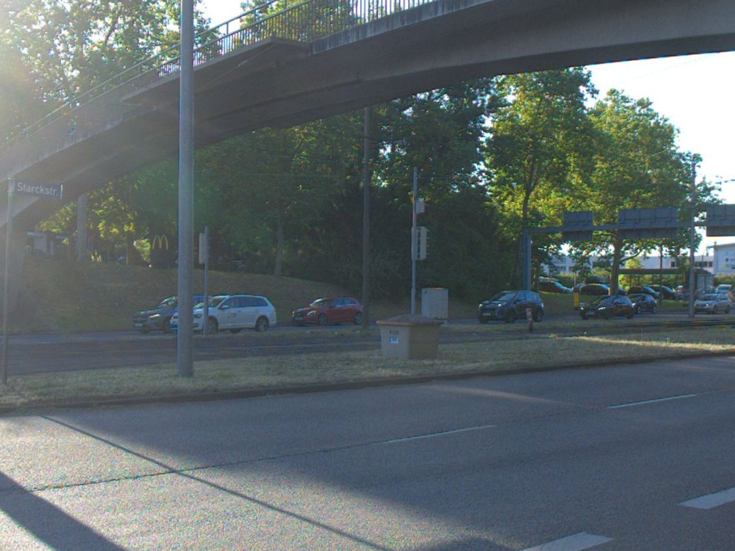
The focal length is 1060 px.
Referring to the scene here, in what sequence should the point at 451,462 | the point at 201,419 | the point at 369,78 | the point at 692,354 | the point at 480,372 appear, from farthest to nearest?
the point at 692,354, the point at 369,78, the point at 480,372, the point at 201,419, the point at 451,462

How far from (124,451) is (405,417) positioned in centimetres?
428

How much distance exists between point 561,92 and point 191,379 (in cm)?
6600

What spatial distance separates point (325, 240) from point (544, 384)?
5139cm

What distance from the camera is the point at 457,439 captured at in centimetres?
1160

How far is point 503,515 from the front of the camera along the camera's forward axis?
7599mm

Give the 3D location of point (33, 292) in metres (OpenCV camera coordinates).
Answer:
(-17.18, 0.86, 54.36)

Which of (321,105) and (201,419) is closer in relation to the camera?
(201,419)

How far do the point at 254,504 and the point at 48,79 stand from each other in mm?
55954

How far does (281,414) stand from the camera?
13.2m

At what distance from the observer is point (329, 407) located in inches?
556

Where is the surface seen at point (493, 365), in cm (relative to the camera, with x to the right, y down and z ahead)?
(242, 165, 2037)

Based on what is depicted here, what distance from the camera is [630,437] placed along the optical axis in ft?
38.7

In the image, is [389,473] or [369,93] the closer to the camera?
[389,473]

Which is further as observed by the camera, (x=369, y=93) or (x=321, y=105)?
(x=321, y=105)

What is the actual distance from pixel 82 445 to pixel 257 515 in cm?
372

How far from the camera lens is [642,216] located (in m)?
73.5

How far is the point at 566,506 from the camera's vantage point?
791 centimetres

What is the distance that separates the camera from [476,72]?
21262 millimetres

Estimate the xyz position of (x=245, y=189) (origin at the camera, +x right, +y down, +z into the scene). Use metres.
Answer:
(-7.05, -4.69, 61.12)

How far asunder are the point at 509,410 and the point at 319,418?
276cm

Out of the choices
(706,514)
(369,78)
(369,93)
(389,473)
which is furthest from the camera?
(369,93)

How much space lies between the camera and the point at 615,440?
11528 millimetres
